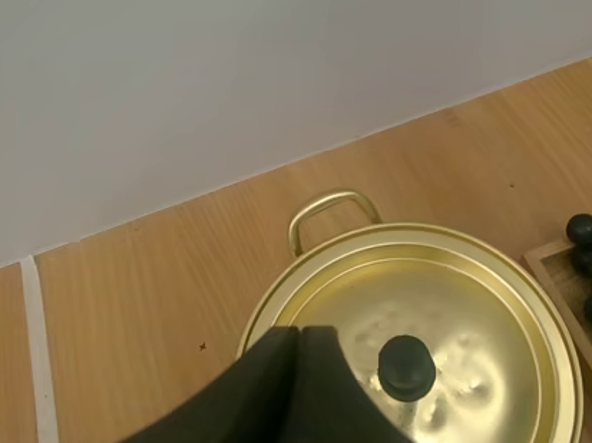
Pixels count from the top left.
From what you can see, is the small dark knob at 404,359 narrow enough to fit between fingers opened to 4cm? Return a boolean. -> True
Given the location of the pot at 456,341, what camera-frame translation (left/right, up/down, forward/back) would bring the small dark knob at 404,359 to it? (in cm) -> Right: 2.8cm, up: 0.1cm, forward: 2.9cm
